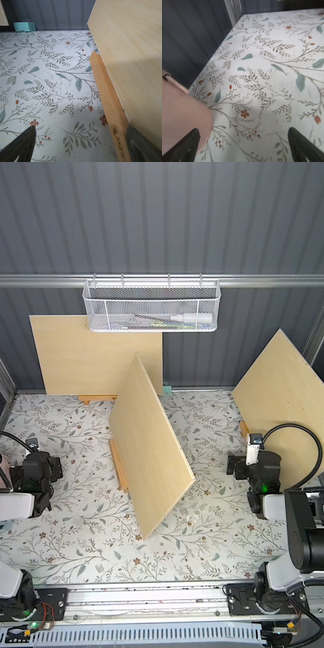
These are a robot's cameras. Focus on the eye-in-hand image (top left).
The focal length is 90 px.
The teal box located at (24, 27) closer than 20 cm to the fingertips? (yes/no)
no
